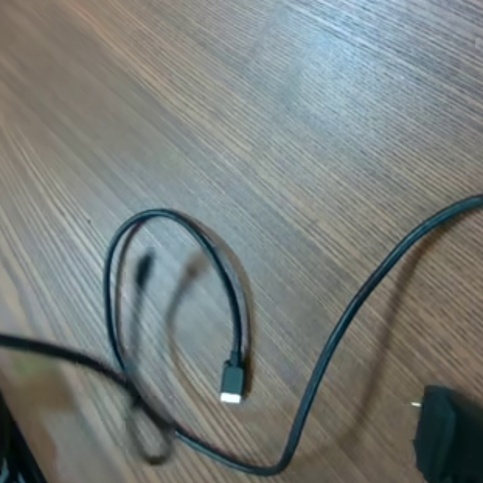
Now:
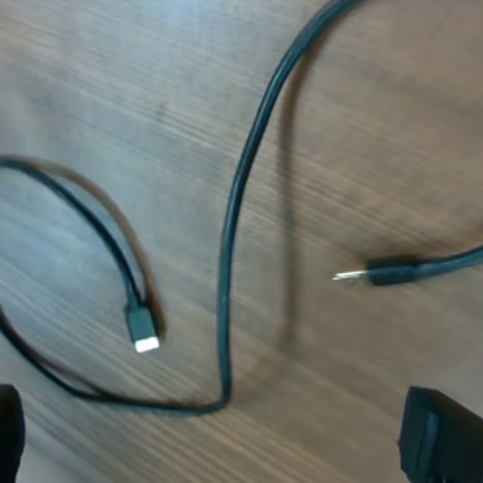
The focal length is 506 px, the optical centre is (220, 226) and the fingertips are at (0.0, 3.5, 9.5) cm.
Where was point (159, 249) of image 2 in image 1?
[269, 326]
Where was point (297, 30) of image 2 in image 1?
[439, 207]
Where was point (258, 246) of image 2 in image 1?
[352, 355]
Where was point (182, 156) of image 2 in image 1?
[315, 263]
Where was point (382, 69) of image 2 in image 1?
out of view
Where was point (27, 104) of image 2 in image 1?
[209, 182]
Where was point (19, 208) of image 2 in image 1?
[169, 253]
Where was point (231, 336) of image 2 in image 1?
[306, 419]
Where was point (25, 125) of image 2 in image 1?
[202, 195]
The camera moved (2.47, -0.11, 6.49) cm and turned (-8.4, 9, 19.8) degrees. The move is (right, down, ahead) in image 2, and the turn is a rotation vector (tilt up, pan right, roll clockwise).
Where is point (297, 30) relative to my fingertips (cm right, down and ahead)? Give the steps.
Match in image 1: (439, 207)
Lens distortion: small
Without the rotation = (439, 207) rotated by (8.4, -9, -19.8) degrees = (325, 78)
Shift in y = 78 − 30 = 48 px
Pixels from centre = 78 − 226 = -148 px
Depth = (focal length × move down − pixels from centre × move ahead) / shift = (506 × (-0.11) − (-148) × 6.49) / 48 = (-55.66 − (-960.52)) / 48 = 904.86 / 48 = 18.9 cm
Right of the camera = (x − centre x) × depth / focal length = (297 − 220) × 18.9 / 506 = 2.9 cm
Down from the camera = (y − centre y) × depth / focal length = (30 − 226) × 18.9 / 506 = -7.3 cm
Offset = (right, down, depth) − fingertips = (2.9, -7.3, 18.9) − (0.0, 3.5, 9.5) = (2.9, -10.8, 9.4) cm
Between the fingers? no
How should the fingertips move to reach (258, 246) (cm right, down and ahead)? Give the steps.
Match in image 1: (352, 355)
Lens distortion: small
Without the rotation = (352, 355) rotated by (8.4, -9, -19.8) degrees = (291, 241)
Shift in x = 291 − 258 = 33 px
Pixels from centre = 291 − 220 = 71 px
Depth = (focal length × move right − pixels from centre × move ahead) / shift = (506 × 2.47 − 71 × 6.49) / 33 = (1249.82 − 460.79) / 33 = 789.03 / 33 = 23.9 cm
Right of the camera = (x − centre x) × depth / focal length = (258 − 220) × 23.9 / 506 = 1.8 cm
Down from the camera = (y − centre y) × depth / focal length = (246 − 226) × 23.9 / 506 = 0.9 cm
Offset = (right, down, depth) − fingertips = (1.8, 0.9, 23.9) − (0.0, 3.5, 9.5) = (1.8, -2.6, 14.4) cm
Between the fingers? no
